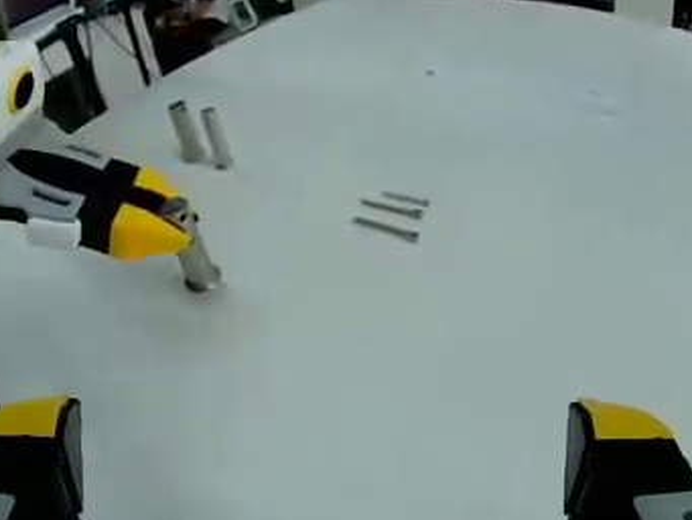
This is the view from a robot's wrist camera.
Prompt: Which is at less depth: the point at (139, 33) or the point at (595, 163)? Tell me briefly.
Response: It's the point at (595, 163).

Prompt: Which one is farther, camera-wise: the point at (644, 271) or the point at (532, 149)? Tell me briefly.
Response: It would be the point at (532, 149).

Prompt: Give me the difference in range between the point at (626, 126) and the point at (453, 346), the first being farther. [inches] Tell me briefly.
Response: Looks like 5.8 in.

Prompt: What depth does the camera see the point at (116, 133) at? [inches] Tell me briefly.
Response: Maybe 21.0 in.

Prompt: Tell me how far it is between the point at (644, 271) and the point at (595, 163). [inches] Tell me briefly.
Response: They're about 5.4 in apart.

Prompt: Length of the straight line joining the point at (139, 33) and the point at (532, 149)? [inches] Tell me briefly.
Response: Best guess: 87.5 in.

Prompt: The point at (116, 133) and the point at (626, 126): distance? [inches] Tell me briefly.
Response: I get 25.9 in.

